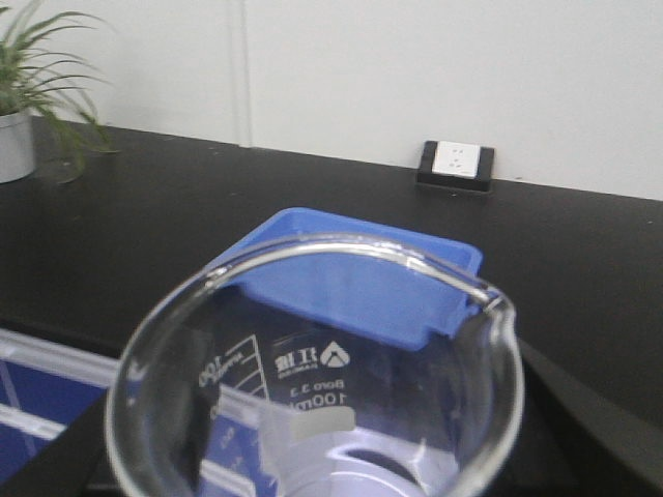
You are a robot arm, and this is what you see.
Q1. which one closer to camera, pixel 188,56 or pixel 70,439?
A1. Pixel 70,439.

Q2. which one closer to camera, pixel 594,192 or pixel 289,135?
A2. Pixel 594,192.

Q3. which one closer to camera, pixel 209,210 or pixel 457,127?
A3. Pixel 209,210.

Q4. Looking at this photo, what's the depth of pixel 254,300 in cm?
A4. 11.1 cm.

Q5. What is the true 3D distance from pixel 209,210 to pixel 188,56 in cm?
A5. 51.6 cm.

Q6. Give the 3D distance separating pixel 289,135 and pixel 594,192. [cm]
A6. 69.1 cm.

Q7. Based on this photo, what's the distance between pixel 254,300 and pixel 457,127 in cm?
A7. 107.8 cm.

